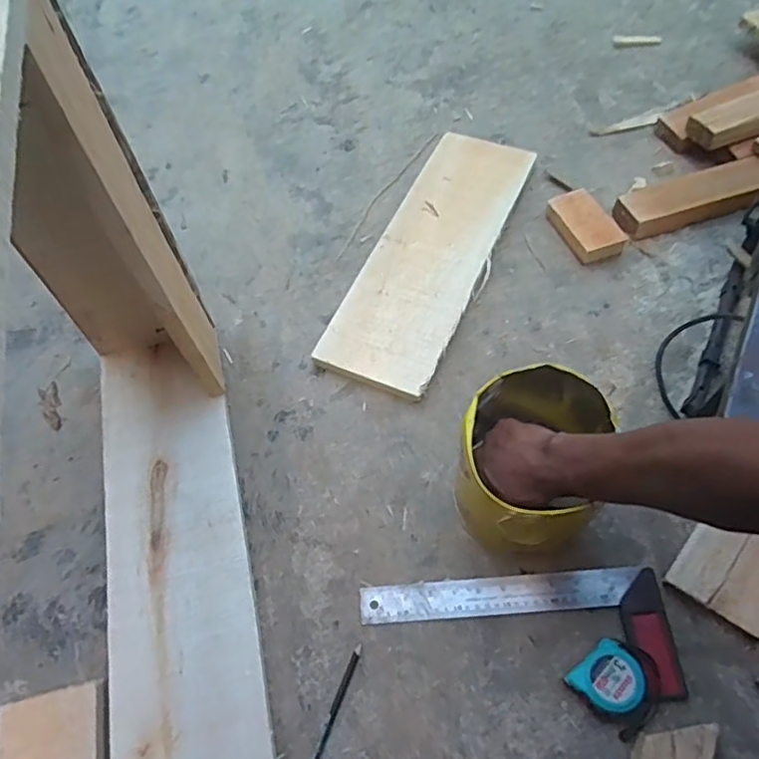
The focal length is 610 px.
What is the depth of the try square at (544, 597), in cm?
61.5
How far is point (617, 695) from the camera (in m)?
0.57
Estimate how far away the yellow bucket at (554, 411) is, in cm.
61.5
